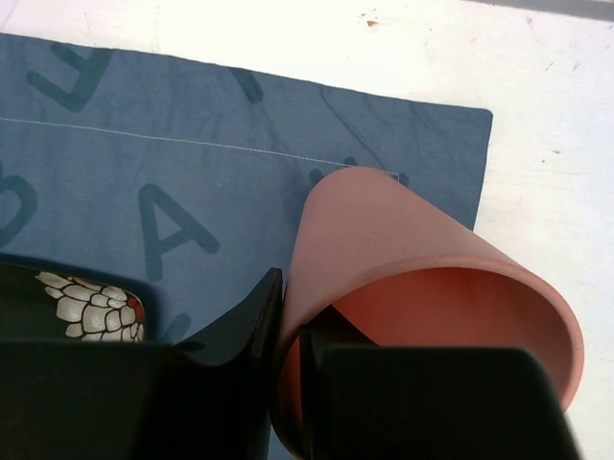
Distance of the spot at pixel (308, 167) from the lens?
Its depth is about 23.8 cm.
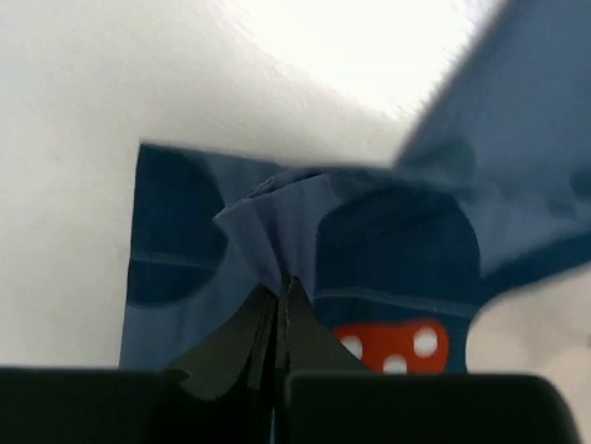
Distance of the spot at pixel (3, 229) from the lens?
Its depth is about 21.0 cm.
